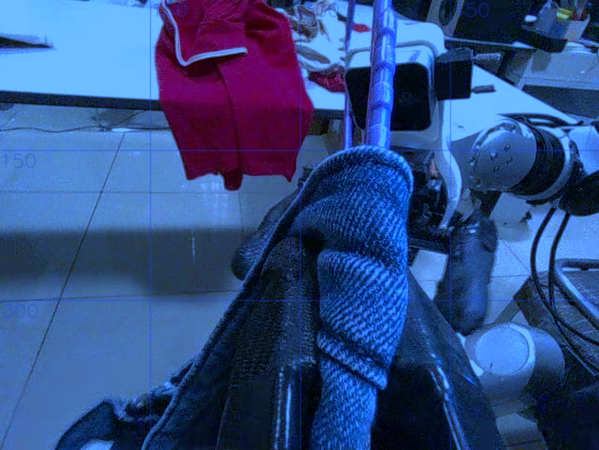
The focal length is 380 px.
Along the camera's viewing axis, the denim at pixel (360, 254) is 6.2 centimetres out.
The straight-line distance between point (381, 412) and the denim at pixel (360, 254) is 2.5 centimetres.
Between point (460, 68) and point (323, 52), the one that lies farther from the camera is point (323, 52).
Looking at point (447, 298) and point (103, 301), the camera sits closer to point (447, 298).
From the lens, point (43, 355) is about 94.5 centimetres away.
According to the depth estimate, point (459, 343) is 7.0 centimetres from the camera.
